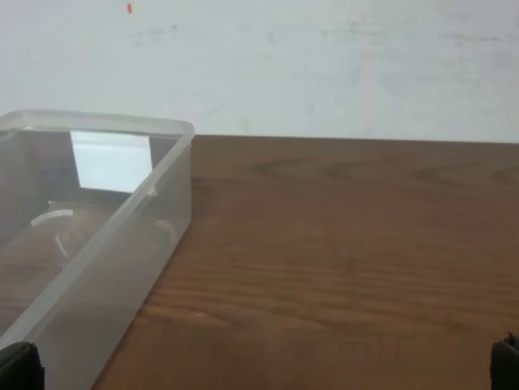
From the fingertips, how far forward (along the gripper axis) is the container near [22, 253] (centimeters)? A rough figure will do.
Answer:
25 centimeters
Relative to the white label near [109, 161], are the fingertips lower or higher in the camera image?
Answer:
lower
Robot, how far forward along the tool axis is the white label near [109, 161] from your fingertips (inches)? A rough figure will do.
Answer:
13 inches
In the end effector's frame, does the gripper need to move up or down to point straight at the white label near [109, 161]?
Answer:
down
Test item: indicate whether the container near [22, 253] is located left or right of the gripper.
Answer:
left
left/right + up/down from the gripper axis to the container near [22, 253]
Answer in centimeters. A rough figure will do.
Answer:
left: 23 centimeters, down: 14 centimeters
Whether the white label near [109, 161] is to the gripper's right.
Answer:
no
